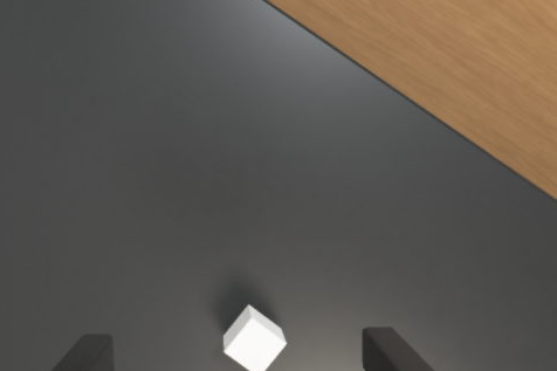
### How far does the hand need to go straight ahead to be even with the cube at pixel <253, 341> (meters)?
0.102 meters more.

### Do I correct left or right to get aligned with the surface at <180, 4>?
Hmm, left.

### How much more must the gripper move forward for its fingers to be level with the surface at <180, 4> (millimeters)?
115 millimeters in the pointing direction.

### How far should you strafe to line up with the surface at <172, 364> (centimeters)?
About 3.5 centimeters left, I think.

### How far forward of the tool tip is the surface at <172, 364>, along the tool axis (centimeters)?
About 12.4 centimeters along the axis.

